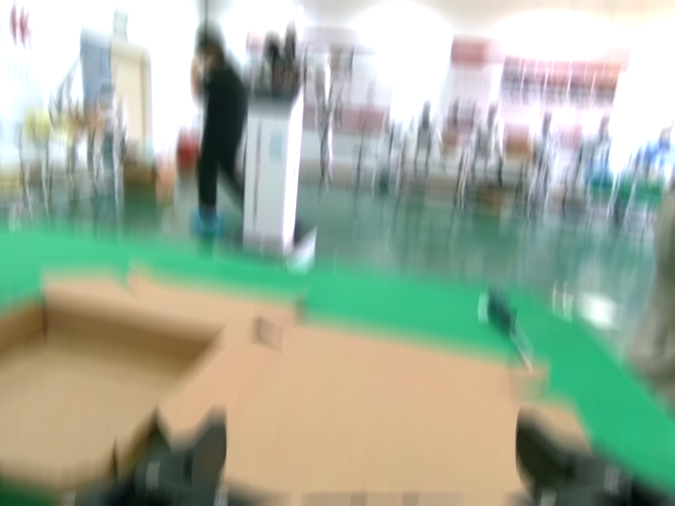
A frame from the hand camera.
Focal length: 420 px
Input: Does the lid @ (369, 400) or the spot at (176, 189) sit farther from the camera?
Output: The spot at (176, 189)
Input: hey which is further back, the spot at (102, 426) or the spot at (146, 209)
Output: The spot at (146, 209)
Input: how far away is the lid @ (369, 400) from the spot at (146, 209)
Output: 4.40 m
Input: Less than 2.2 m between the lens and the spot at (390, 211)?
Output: No
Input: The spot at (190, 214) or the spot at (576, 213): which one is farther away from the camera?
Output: The spot at (576, 213)
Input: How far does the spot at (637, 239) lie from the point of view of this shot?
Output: 4.93 m
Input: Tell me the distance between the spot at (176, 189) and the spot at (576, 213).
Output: 5.52 m
